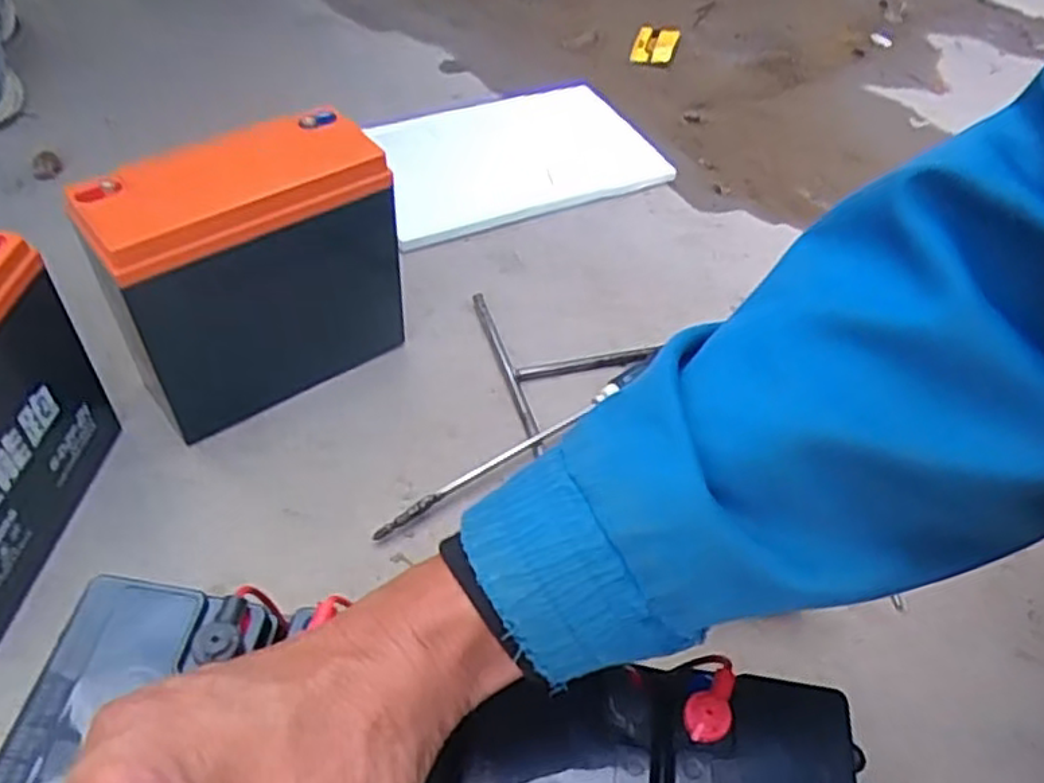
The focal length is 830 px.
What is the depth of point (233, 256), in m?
0.519
